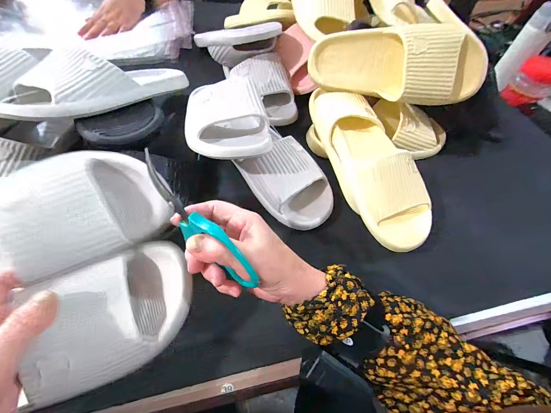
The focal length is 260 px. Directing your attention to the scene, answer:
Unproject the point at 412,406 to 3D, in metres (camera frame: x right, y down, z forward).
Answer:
(0.127, 0.187, 0.244)

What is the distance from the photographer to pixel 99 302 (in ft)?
0.728

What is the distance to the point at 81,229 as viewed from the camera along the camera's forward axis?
23.0 centimetres

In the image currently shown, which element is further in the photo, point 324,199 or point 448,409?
point 324,199

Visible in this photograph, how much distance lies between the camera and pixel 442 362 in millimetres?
243

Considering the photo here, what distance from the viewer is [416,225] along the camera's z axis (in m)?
0.336

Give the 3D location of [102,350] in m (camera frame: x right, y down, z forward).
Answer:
(-0.145, 0.120, 0.219)

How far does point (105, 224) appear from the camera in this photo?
24.1 centimetres

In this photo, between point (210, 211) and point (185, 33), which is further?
point (185, 33)

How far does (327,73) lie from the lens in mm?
444

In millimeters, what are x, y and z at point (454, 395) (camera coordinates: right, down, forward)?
(153, 162, 223)

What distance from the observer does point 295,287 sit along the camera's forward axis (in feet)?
0.782

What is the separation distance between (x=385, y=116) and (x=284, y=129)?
0.250 m

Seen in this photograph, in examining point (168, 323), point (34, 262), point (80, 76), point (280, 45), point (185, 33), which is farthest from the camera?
point (185, 33)

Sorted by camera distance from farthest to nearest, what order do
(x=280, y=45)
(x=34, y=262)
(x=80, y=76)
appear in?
(x=280, y=45) → (x=80, y=76) → (x=34, y=262)

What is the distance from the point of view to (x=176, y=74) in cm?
49.0

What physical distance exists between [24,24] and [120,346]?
2.702 feet

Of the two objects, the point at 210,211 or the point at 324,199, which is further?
the point at 324,199

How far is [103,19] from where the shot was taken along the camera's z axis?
2.099ft

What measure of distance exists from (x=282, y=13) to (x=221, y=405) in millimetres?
662

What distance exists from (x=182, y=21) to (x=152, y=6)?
0.135 metres

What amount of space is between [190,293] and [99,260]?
3.39 inches

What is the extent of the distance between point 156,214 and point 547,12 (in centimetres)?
98.1
